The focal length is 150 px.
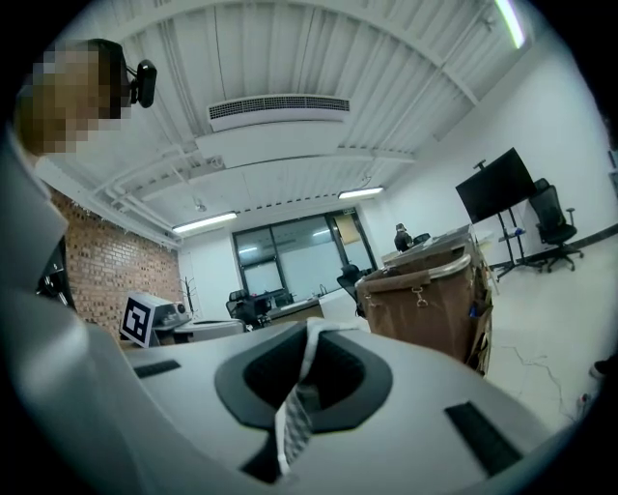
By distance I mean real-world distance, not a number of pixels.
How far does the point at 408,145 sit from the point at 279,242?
3622mm

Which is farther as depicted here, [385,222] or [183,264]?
[385,222]

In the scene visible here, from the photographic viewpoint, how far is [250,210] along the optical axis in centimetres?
310.8

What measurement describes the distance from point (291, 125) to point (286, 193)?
1.798 metres

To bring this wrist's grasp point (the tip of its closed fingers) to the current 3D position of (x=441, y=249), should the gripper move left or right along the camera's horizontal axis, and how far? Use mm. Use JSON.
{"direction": "right", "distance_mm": 536}

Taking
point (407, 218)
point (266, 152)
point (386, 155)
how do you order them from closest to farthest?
point (266, 152)
point (386, 155)
point (407, 218)

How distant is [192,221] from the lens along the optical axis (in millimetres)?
2061

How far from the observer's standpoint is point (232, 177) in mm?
1983

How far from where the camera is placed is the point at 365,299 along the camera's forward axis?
1.644 ft

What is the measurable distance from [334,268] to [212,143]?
10.907ft

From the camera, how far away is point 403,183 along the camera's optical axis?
310.4cm

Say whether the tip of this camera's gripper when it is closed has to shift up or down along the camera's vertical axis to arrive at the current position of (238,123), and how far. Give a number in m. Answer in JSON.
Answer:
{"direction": "up", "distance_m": 1.157}

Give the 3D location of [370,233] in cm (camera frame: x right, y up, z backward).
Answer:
(162.9, 32.4, -367.8)

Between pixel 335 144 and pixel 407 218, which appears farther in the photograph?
pixel 407 218

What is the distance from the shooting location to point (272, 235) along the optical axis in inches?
138.61

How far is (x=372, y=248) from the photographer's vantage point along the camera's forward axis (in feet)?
12.284

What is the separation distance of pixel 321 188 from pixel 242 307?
9.418 ft

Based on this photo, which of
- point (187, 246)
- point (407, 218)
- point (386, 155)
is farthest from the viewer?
point (407, 218)

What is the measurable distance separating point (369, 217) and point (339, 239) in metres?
1.039

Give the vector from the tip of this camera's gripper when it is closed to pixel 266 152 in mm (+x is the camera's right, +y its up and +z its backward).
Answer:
(-459, 1096, -1325)

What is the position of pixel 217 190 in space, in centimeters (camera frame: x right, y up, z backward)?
(-152.5, 91.8, -212.7)

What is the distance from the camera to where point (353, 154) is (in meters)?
2.119

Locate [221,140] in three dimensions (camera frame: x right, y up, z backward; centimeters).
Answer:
(-81.8, 98.6, -107.2)

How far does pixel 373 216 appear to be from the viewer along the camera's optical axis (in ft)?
12.357

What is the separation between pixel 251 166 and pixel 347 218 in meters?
2.860

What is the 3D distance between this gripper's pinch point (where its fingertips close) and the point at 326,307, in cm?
276.1

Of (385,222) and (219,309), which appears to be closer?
(219,309)
